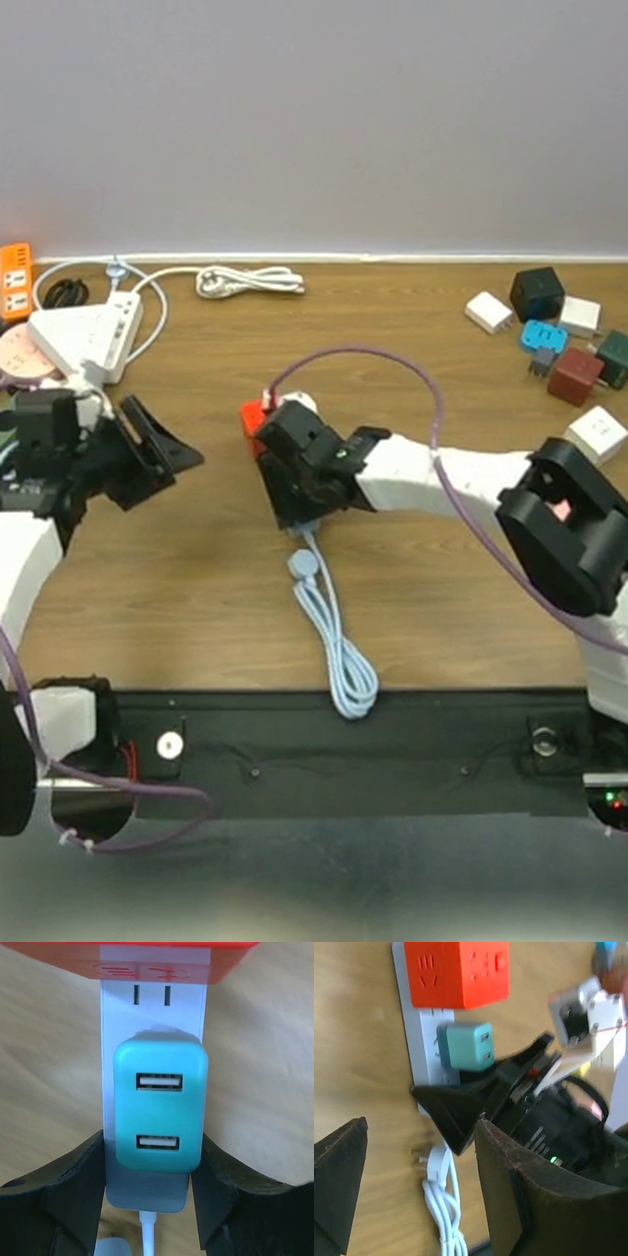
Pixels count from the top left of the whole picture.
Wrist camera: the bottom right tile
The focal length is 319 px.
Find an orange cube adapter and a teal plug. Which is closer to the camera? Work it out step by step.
Orange cube adapter: at (457, 963), depth ≈ 21.8 cm
Teal plug: at (467, 1047), depth ≈ 27.2 cm
Depths: 21.8 < 27.2
Closer: orange cube adapter
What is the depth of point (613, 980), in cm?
55.5
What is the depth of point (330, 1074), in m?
0.257
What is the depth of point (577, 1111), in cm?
24.9
